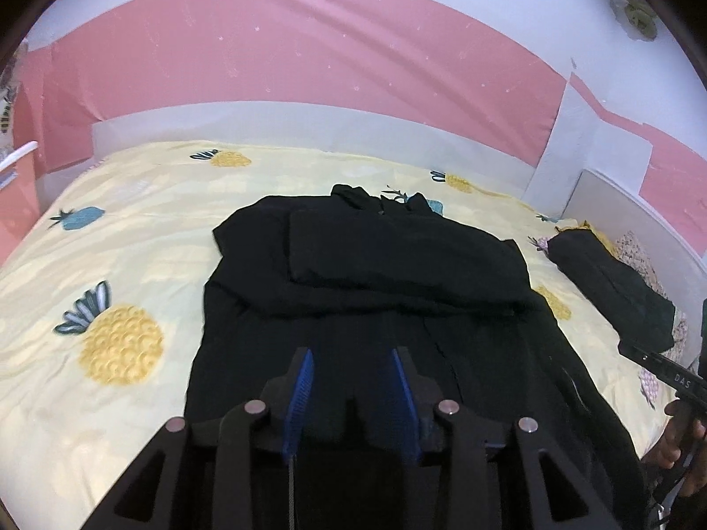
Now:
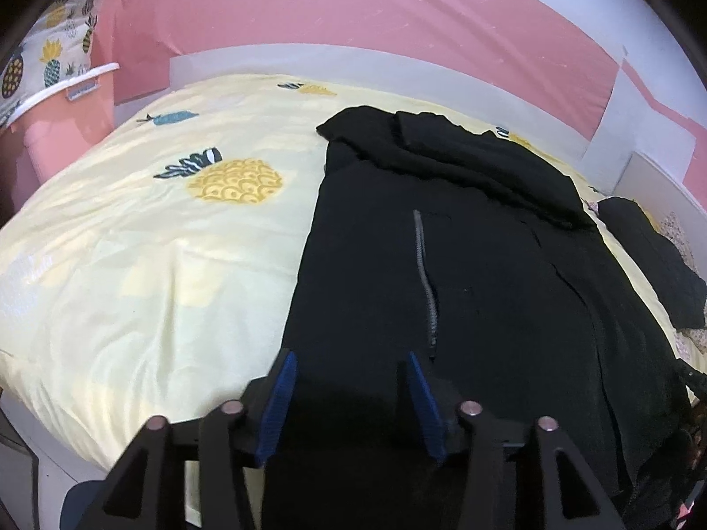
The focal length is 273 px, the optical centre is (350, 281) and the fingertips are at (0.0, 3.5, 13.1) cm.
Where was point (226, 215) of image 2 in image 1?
[113, 407]
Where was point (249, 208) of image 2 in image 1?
[132, 395]
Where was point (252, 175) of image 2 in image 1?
[132, 341]
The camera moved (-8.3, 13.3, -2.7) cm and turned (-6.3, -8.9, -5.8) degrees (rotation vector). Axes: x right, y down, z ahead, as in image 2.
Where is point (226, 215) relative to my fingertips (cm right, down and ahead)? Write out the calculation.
Same point in image 1: (113, 407)
Lens distortion: too large to triangulate
Depth by eye ≈ 22.7 cm
Right of the camera ≈ -11.4 cm
Down from the camera ≈ -6.1 cm
From the fingertips = (right, down, depth) - fingertips = (-11.4, -6.1, 22.7) - (0.0, 3.5, 13.1) = (-11.4, -9.6, 9.6) cm
Would the fingertips close on that exact spot? no
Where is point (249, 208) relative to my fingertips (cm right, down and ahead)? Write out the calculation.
Same point in image 1: (132, 395)
Lens distortion: too large to triangulate
Depth by eye ≈ 24.0 cm
Right of the camera ≈ -9.6 cm
Down from the camera ≈ -6.9 cm
From the fingertips = (right, down, depth) - fingertips = (-9.6, -6.9, 24.0) - (0.0, 3.5, 13.1) = (-9.6, -10.4, 10.9) cm
Would the fingertips close on that exact spot? no
